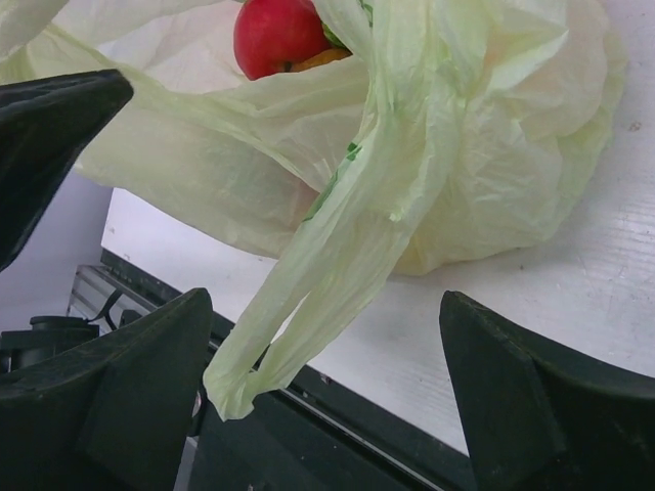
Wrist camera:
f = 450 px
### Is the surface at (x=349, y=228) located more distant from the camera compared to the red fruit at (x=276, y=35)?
no

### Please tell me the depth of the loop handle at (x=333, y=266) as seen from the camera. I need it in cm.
around 20.2 cm

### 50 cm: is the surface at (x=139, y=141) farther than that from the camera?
no

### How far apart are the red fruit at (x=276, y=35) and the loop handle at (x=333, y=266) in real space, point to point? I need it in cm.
around 20.2 cm

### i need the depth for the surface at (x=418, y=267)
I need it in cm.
around 26.5 cm

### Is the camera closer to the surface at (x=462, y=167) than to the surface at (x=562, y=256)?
yes

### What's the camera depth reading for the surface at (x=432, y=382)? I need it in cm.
around 27.3 cm

